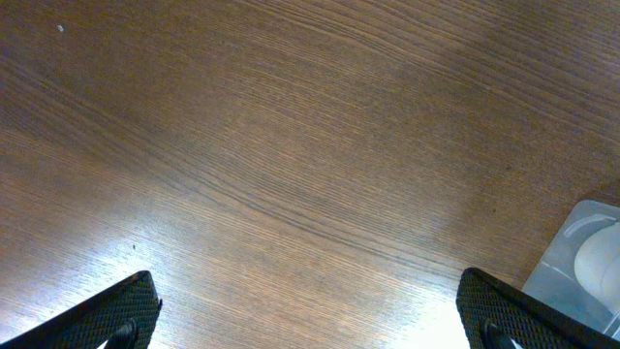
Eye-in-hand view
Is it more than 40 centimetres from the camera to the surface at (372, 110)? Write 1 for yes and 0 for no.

0

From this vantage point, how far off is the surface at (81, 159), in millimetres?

286 millimetres

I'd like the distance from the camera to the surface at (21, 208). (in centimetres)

30.3 centimetres

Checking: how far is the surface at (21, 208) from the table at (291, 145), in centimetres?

27.3 centimetres

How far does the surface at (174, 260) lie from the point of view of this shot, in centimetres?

30.1 centimetres

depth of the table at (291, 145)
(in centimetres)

26.8 centimetres

